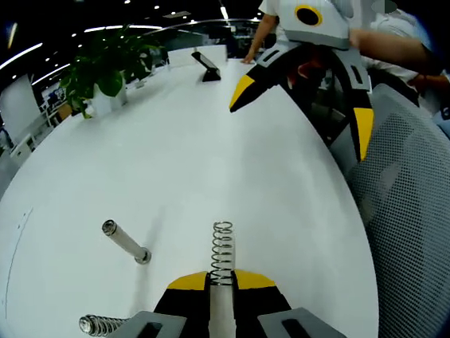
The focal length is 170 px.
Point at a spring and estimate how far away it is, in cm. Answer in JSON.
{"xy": [223, 252], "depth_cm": 14.4}
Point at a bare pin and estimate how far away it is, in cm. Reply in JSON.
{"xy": [124, 240], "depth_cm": 11.1}
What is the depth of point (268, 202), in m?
0.176
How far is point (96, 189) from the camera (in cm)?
20.9
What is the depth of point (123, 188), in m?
0.205
